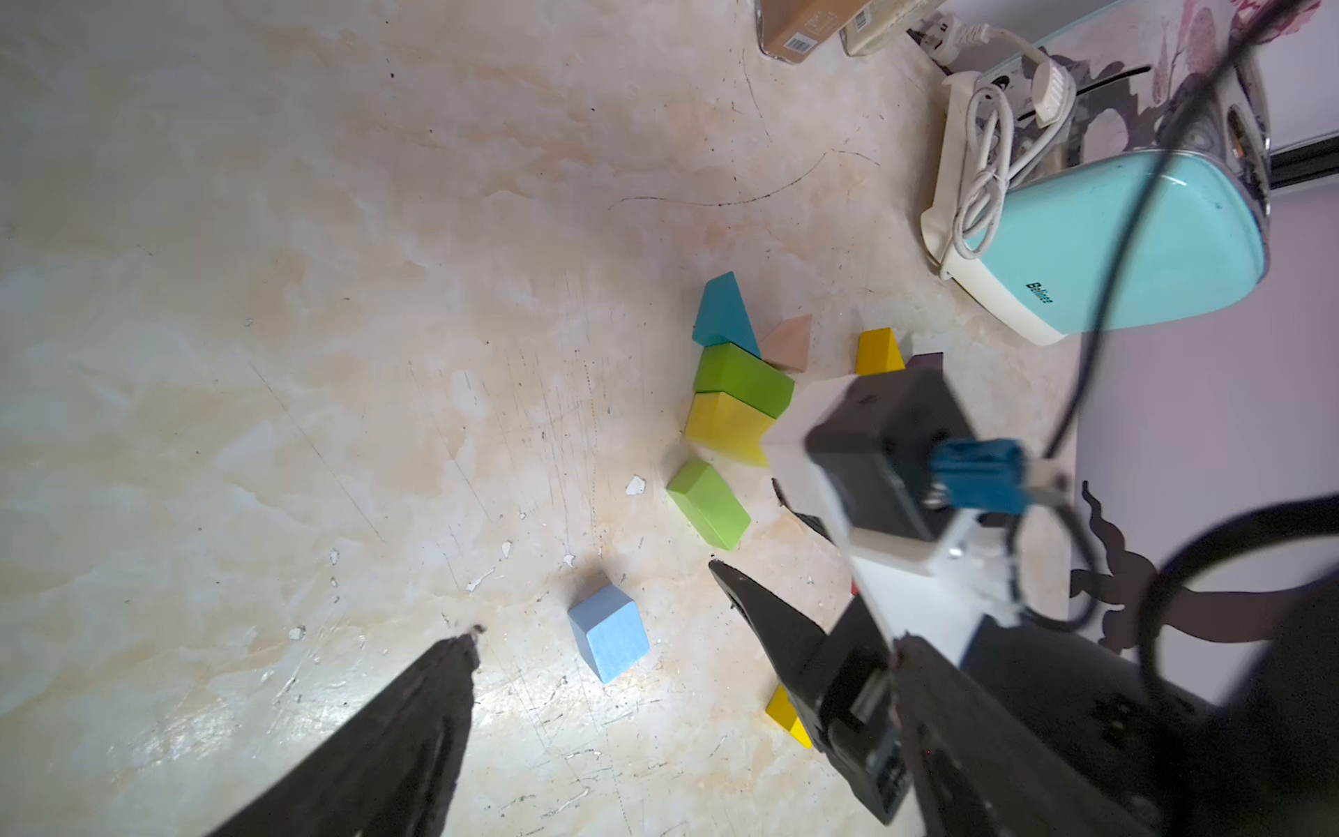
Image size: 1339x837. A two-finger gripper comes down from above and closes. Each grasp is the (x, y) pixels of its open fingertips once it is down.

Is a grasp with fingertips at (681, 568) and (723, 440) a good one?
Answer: No

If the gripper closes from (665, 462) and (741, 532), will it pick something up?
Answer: Yes

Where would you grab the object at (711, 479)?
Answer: [[693, 554], [734, 486]]

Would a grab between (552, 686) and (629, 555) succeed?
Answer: Yes

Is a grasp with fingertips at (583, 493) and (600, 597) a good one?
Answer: No

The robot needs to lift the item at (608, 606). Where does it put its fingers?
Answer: [[558, 655], [640, 600]]

